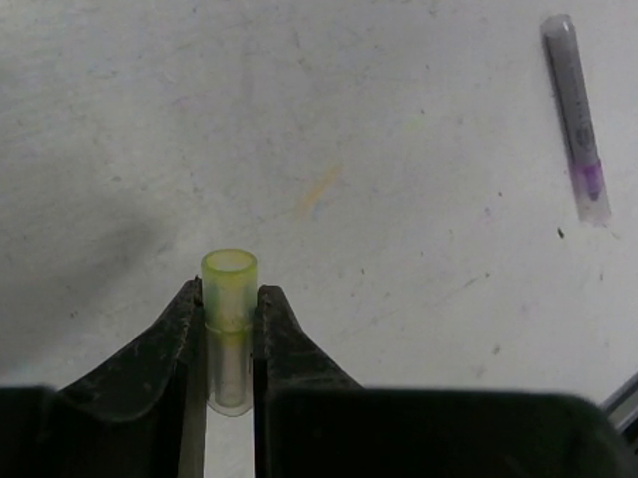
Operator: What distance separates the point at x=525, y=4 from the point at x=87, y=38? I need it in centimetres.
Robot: Close to 19.6 centimetres.
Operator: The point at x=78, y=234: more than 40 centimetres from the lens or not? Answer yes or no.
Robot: No
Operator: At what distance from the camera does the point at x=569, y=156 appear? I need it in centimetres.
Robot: Its depth is about 30.8 centimetres.
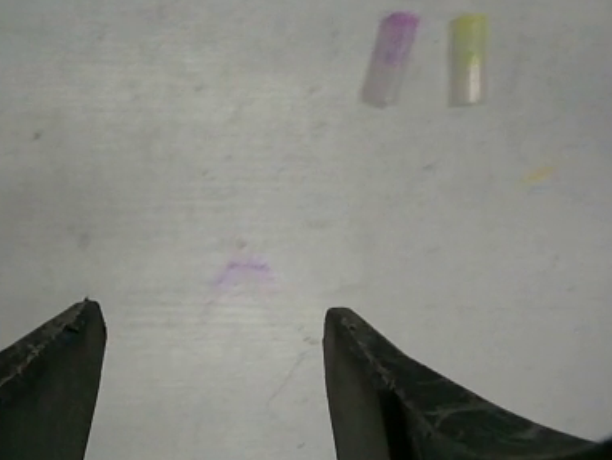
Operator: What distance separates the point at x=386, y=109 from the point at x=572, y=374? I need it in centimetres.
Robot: Close to 17.7 centimetres.
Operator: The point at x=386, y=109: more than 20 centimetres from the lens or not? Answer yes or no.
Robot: Yes
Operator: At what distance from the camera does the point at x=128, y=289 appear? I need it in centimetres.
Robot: Its depth is about 25.7 centimetres.
